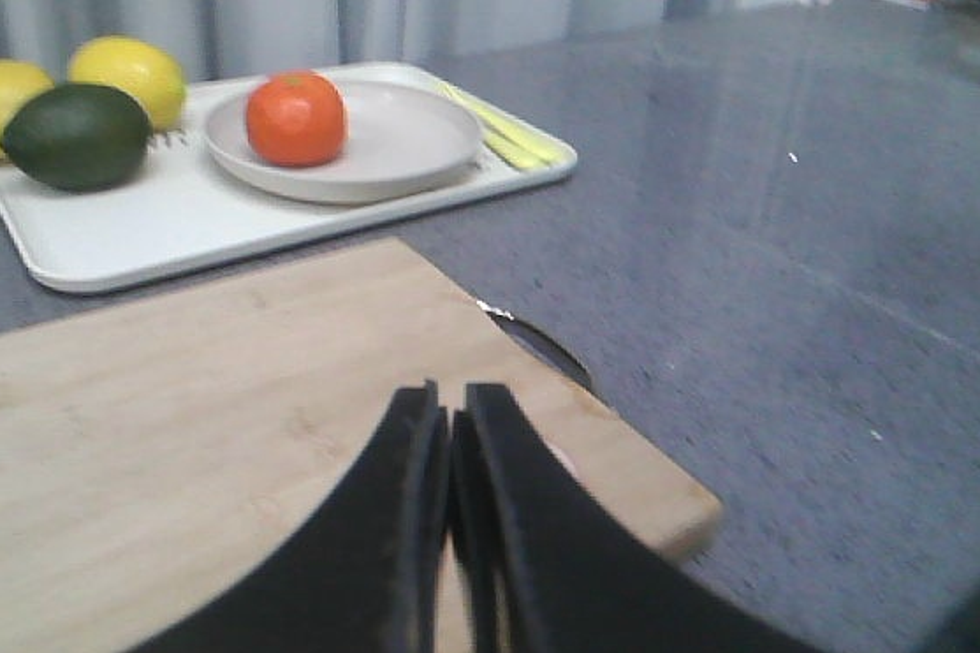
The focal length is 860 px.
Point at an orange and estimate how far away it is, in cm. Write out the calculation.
Pixel: (294, 113)
Edges: (247, 118), (345, 118)
Size in the image = 345 - 247 = 98 px
Actual size: about 6.6 cm
Depth = focal length * actual size / size in the image = 860 * 6.6 / 98 = 57.9 cm
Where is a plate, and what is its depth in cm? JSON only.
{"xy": [410, 143], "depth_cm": 66.6}
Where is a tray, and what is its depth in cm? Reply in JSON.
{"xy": [185, 217], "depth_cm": 53.6}
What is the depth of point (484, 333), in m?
0.418
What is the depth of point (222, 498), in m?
0.317
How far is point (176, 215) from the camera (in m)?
0.537
